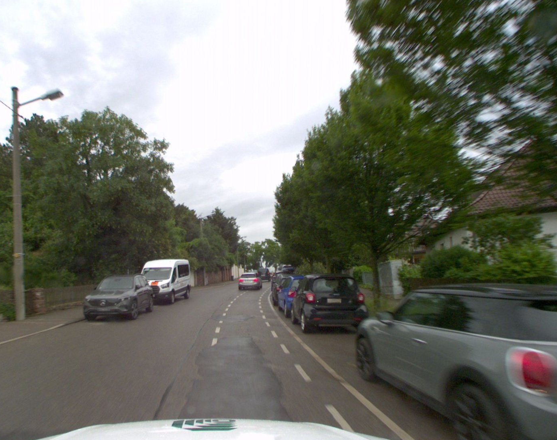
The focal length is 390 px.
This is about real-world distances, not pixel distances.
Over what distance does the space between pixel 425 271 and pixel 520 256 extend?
15.7 ft

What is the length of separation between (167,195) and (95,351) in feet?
71.6

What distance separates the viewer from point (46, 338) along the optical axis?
352 inches

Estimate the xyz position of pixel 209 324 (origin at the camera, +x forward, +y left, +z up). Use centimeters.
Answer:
(1170, 221, -321)

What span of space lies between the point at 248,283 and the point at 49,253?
1632 cm

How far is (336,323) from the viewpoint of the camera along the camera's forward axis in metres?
10.2

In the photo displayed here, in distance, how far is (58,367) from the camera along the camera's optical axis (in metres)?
5.94

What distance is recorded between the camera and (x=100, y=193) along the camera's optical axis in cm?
2185

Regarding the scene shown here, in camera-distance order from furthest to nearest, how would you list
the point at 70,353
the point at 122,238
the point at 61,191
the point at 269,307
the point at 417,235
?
the point at 122,238 → the point at 61,191 → the point at 269,307 → the point at 417,235 → the point at 70,353

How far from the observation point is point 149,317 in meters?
13.9

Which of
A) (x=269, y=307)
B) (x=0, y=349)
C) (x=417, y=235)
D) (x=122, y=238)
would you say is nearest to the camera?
(x=0, y=349)

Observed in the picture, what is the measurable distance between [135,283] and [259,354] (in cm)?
857

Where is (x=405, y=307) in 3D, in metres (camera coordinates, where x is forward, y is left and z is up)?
(5.25, -1.52, -1.11)

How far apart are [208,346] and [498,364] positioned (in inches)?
228

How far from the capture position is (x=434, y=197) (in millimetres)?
11948

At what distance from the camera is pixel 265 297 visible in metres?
23.4

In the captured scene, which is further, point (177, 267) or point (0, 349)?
point (177, 267)

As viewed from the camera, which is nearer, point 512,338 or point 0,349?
point 512,338

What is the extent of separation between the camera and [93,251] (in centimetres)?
2432

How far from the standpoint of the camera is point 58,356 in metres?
6.80

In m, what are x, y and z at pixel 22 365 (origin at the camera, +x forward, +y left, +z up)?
(6.02, 4.62, -2.54)

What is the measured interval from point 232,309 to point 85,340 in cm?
854

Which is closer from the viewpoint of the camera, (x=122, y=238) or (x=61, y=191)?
(x=61, y=191)
